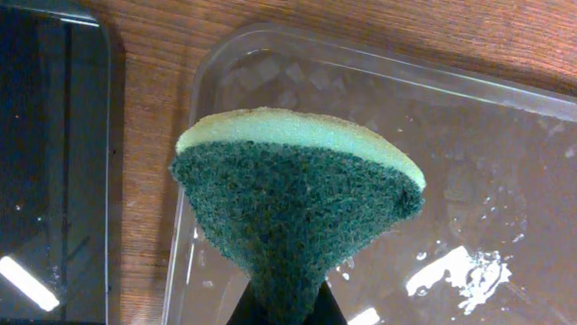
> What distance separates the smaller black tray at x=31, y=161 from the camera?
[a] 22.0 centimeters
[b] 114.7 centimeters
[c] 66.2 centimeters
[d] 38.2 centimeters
a
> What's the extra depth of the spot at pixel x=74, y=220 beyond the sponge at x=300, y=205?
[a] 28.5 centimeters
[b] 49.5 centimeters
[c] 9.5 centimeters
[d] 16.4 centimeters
d
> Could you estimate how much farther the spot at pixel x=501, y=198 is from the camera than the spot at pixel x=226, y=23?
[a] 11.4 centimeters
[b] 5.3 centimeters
b
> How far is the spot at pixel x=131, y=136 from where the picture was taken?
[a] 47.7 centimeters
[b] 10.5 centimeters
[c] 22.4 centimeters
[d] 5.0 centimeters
c
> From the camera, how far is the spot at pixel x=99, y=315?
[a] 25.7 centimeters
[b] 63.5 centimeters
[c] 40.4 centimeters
a
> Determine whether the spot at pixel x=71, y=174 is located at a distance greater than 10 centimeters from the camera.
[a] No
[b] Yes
b
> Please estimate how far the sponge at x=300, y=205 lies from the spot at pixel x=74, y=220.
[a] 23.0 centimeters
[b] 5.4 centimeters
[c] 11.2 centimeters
a
